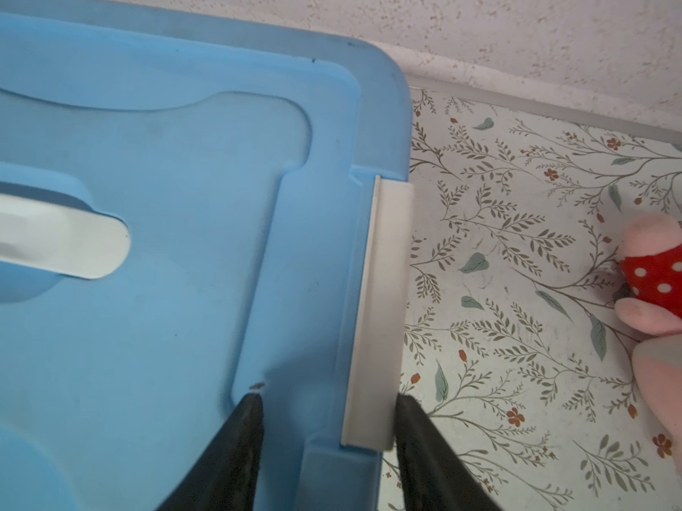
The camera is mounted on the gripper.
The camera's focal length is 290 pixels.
### Of the surface at (629, 457) and the surface at (136, 154), which lies nearer to the camera?
A) the surface at (136, 154) B) the surface at (629, 457)
A) the surface at (136, 154)

### Camera-to-surface at (53, 86) range?
A) 0.075 meters B) 0.127 meters C) 0.026 meters D) 0.044 meters
B) 0.127 meters

### Depth difference? the surface at (468, 153) vs. the surface at (162, 177).
A) 0.159 meters B) 0.316 meters C) 0.224 meters D) 0.446 meters
C) 0.224 meters

